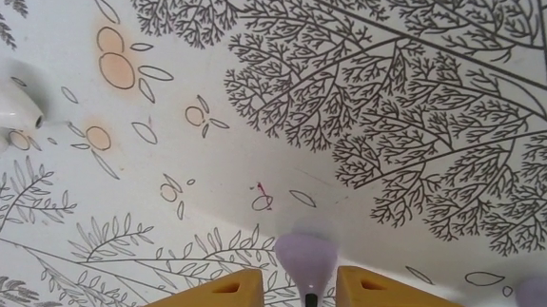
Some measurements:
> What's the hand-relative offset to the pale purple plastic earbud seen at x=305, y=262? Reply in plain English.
Approximately 0.2 cm right, 0.1 cm up and 0.7 cm forward.
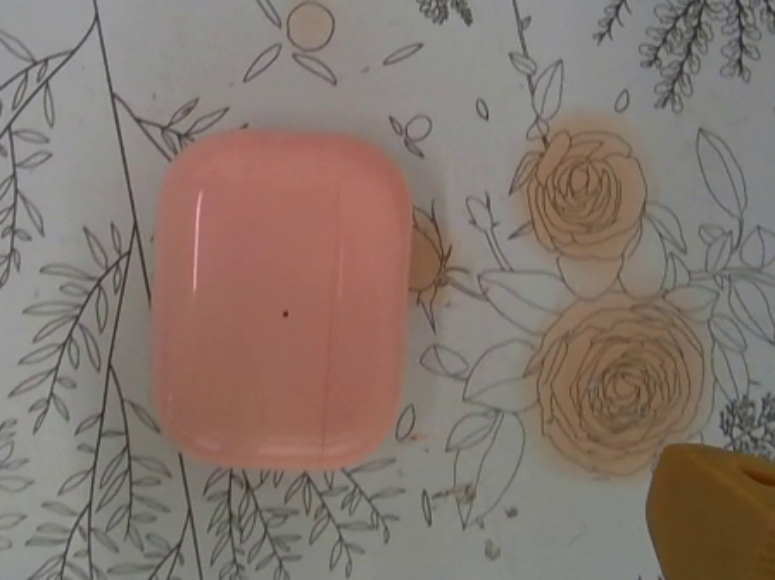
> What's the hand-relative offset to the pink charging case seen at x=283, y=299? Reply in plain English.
Approximately 0.6 cm left, 1.2 cm up and 2.7 cm forward.
